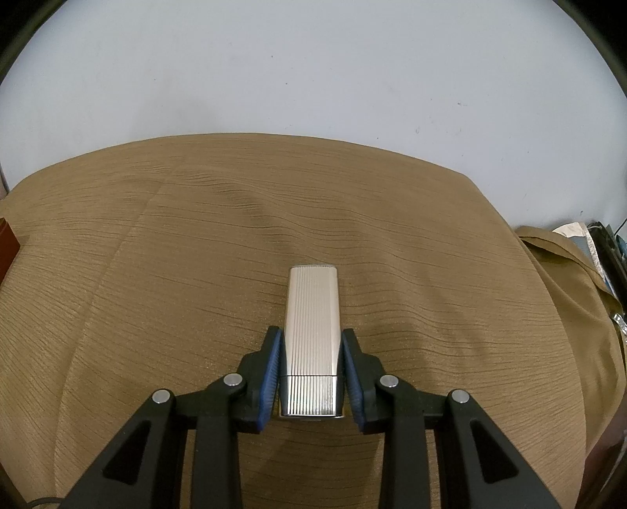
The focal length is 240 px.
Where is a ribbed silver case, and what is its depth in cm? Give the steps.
Position in the image: (312, 333)
Edges: (283, 340), (340, 341)
Size in pixels = √((340 − 283)² + (341 − 340)²) = 57 px
True size ≈ 2.6 cm
Depth = focal length × true size / size in pixels = 240 × 2.6 / 57 = 10.9 cm
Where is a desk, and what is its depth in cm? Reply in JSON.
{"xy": [157, 274], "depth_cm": 15.7}
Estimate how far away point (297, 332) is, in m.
0.107
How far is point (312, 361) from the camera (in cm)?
9.7
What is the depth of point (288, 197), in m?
0.235
